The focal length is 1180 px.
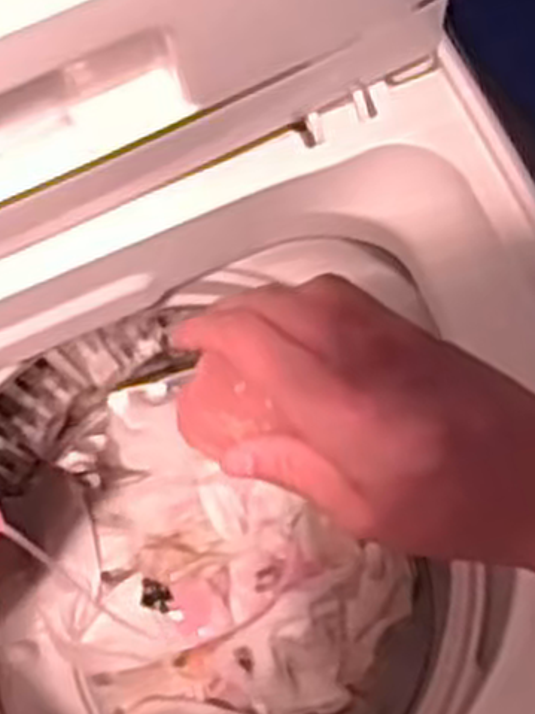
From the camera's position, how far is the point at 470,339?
626 mm

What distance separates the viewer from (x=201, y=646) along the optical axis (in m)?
1.015

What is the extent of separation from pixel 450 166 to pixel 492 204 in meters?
0.031

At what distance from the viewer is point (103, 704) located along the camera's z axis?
104.4 centimetres

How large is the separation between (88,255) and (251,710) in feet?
1.663

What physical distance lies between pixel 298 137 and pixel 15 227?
156 mm

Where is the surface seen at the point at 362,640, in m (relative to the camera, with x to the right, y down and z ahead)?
(0.081, 0.236, 1.023)

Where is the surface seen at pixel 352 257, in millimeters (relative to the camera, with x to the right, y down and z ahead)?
(50, -59, 695)

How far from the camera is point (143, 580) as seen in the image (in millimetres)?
1005

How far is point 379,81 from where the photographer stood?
0.618 m

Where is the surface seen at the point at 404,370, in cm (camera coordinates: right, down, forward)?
(4.6, 0.4, 39.9)

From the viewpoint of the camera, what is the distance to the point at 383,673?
102.9 cm

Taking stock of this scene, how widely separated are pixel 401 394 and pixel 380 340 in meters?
0.024

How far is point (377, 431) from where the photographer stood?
394mm

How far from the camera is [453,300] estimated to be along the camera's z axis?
62.9 cm

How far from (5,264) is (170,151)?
0.360 feet

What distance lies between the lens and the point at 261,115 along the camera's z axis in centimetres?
61.9

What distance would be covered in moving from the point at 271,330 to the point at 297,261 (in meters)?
0.292
